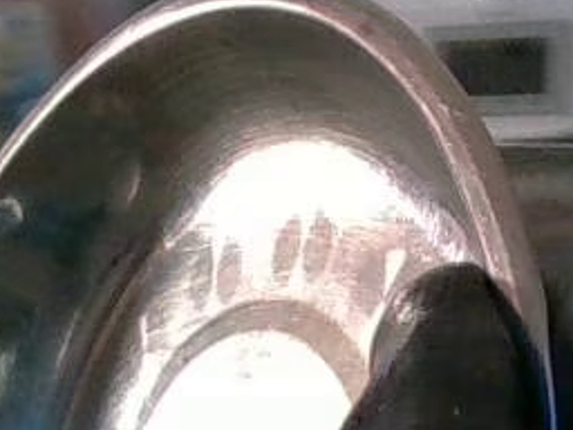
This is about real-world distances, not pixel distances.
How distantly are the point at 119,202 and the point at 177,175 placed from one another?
15 millimetres

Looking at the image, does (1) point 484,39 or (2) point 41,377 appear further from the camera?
(1) point 484,39

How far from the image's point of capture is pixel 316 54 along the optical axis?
141 millimetres

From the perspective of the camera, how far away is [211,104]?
0.554 ft

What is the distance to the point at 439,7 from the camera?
0.734 meters

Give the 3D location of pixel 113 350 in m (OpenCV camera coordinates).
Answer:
(-0.035, 0.028, 0.197)

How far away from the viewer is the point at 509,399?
0.223ft

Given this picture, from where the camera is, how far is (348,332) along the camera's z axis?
5.84 inches

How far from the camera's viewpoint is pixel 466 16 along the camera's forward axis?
2.365 ft

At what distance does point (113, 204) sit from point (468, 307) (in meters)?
0.123

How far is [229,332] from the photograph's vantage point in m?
0.174

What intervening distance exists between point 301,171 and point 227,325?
0.111 ft

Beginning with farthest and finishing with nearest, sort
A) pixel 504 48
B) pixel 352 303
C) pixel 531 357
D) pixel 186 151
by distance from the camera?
pixel 504 48 > pixel 186 151 > pixel 352 303 > pixel 531 357

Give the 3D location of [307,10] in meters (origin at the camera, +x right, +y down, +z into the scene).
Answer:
(0.003, -0.029, 0.131)

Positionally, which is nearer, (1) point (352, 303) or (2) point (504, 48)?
(1) point (352, 303)

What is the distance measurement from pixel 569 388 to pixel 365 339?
0.243ft

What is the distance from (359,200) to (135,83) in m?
0.049

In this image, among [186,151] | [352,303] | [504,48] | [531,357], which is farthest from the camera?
[504,48]

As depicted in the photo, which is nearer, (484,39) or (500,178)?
(500,178)

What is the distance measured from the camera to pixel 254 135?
169 mm

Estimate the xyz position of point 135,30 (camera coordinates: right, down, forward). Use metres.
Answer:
(-0.025, -0.031, 0.161)

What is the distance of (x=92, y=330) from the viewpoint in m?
0.199
